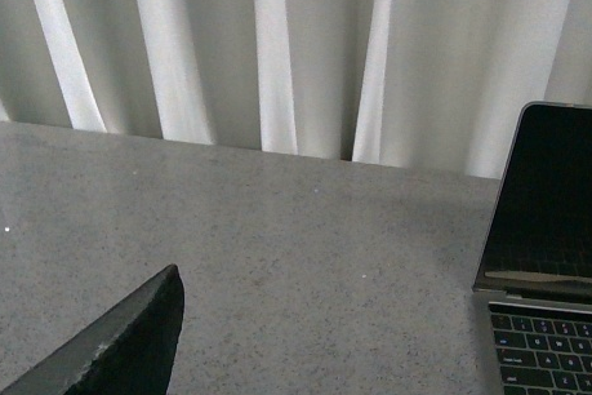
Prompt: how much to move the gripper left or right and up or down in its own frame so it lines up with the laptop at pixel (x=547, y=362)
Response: 6.3 inches to the right and 10.8 inches down

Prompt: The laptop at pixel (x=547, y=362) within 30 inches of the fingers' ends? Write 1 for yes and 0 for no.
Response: 1

